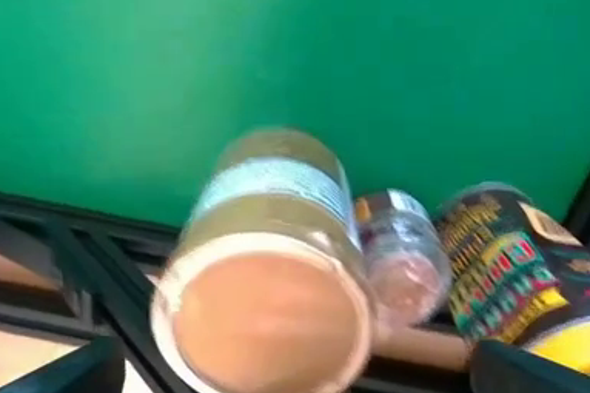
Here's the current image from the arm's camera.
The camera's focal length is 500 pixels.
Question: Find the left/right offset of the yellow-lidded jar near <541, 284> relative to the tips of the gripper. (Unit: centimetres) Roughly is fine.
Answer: 8 to the right

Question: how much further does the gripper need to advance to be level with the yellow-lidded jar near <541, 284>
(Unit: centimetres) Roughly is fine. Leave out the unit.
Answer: 5

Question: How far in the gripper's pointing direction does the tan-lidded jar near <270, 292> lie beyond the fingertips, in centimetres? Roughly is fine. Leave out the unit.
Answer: 2

